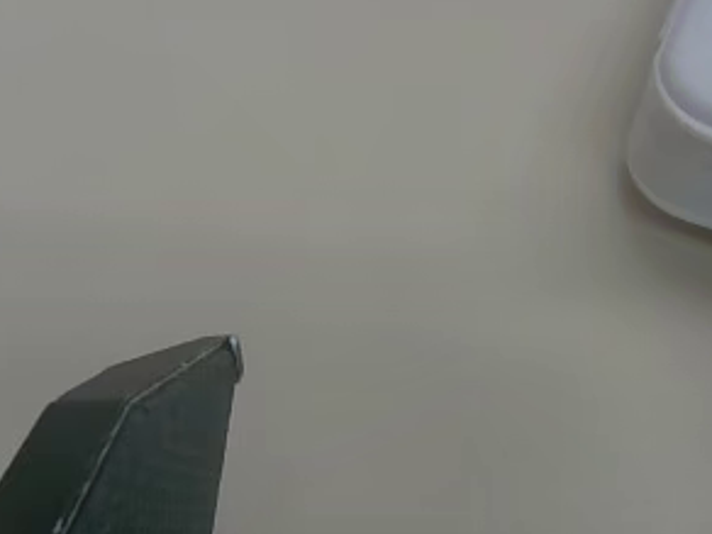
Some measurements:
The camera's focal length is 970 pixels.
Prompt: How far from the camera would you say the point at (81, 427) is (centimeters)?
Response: 7.2 centimeters

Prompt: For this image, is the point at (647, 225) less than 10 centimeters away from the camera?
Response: No

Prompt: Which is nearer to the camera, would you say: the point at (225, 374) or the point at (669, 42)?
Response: The point at (225, 374)

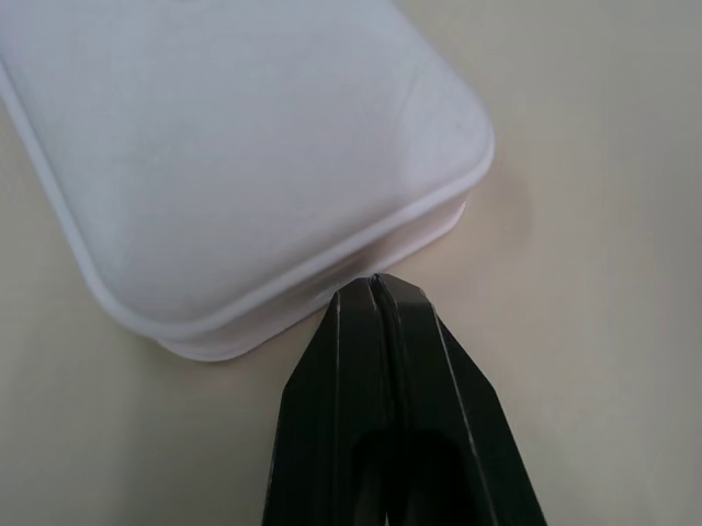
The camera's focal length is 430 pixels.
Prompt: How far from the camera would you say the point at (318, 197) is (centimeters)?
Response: 7.9 centimeters

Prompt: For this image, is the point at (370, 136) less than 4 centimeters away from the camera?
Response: No

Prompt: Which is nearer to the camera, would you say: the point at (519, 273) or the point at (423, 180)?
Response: The point at (423, 180)

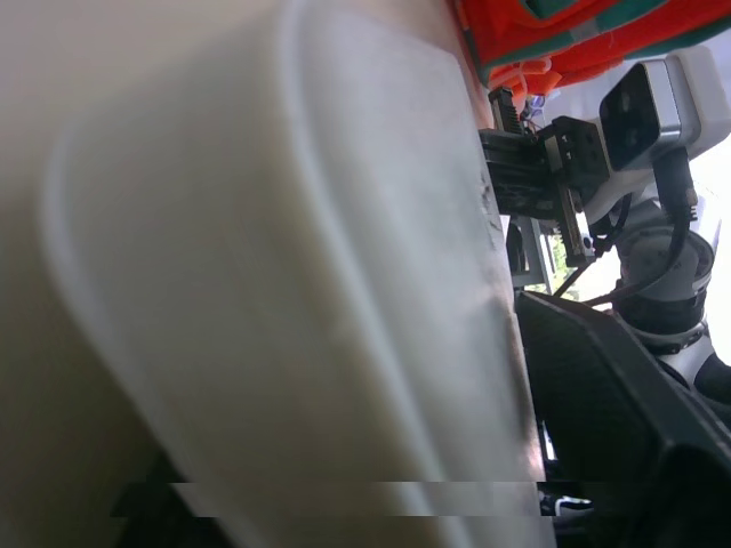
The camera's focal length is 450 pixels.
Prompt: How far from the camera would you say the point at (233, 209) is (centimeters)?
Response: 6.0 centimeters

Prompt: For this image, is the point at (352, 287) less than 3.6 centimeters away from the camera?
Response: No

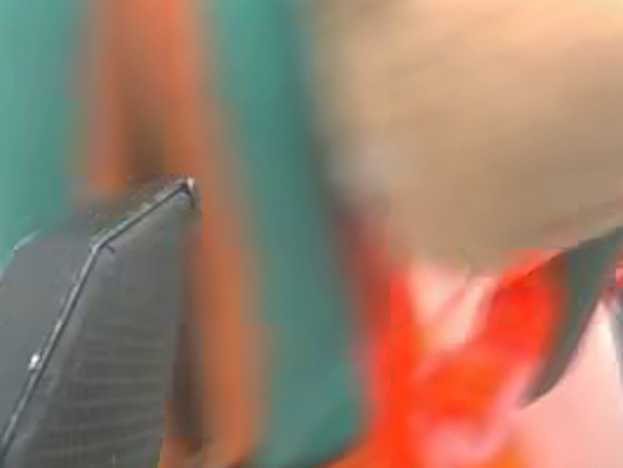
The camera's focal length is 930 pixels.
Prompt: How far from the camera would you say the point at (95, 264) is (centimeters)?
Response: 7.6 centimeters

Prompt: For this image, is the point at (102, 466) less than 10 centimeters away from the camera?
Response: Yes

